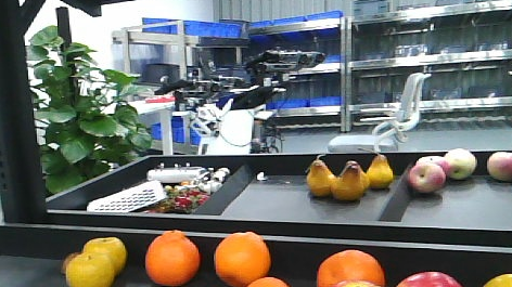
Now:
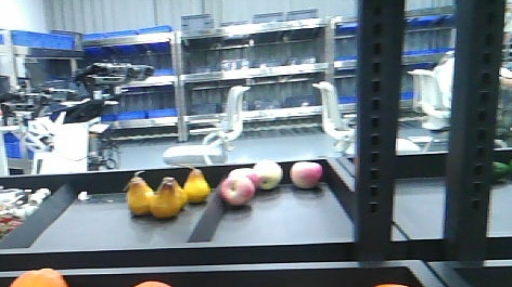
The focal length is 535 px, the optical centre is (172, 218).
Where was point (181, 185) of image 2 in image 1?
[364, 170]
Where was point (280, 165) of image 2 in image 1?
[474, 154]
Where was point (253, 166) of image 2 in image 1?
[444, 154]
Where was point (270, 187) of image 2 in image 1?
[462, 177]
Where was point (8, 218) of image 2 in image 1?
[196, 191]
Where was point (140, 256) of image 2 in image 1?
[333, 229]
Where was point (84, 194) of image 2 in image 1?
[261, 175]
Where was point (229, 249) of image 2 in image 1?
[425, 230]
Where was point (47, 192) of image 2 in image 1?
[227, 171]
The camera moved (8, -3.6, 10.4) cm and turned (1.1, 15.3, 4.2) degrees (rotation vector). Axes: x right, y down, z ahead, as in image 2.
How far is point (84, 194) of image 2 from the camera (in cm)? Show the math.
Same point in image 1: (261, 175)
Lens distortion: small
Without the rotation = (261, 175) rotated by (-1.1, -15.3, -4.2) degrees = (114, 185)
Disparity in x = 114 - 84 = 30 px
Pixels from centre = 114 - 172 = -58 px
Depth = (focal length * move right - pixels from centre * move ahead) / disparity = (535 * 8 - (-58) * 10.4) / 30 = (4280 - (-603.2)) / 30 = 4883.2 / 30 = 162.8 cm
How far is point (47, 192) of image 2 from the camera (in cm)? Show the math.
Same point in image 1: (227, 171)
Lens distortion: small
Without the rotation = (227, 171) rotated by (-1.1, -15.3, -4.2) degrees = (80, 182)
Disparity in x = 80 - 47 = 33 px
Pixels from centre = 80 - 172 = -92 px
Depth = (focal length * move right - pixels from centre * move ahead) / disparity = (535 * 8 - (-92) * 10.4) / 33 = (4280 - (-956.8)) / 33 = 5236.8 / 33 = 158.7 cm
